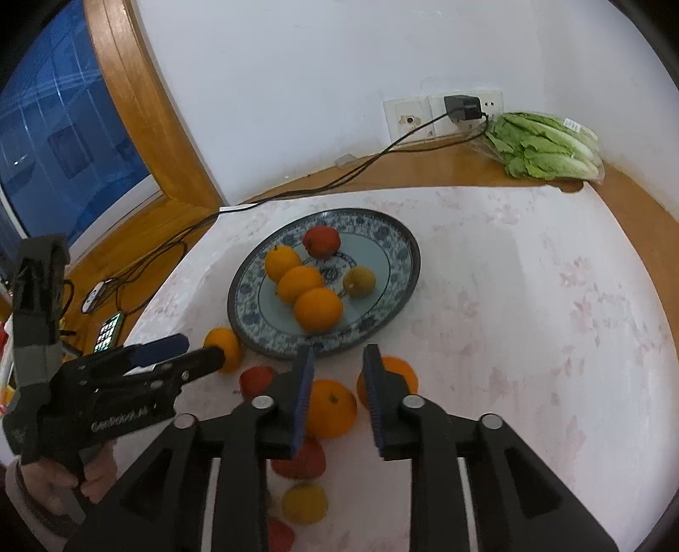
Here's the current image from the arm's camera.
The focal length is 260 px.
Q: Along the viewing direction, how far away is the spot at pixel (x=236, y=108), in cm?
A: 32.9cm.
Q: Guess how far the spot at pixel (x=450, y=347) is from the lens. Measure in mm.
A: Looks like 162mm.
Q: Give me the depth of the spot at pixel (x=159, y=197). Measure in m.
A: Roughly 0.392m from the viewpoint.
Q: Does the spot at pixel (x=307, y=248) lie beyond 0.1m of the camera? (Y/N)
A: Y
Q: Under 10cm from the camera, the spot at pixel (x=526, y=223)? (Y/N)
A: N
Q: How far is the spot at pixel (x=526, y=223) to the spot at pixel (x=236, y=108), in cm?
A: About 43.9cm, straight-line.
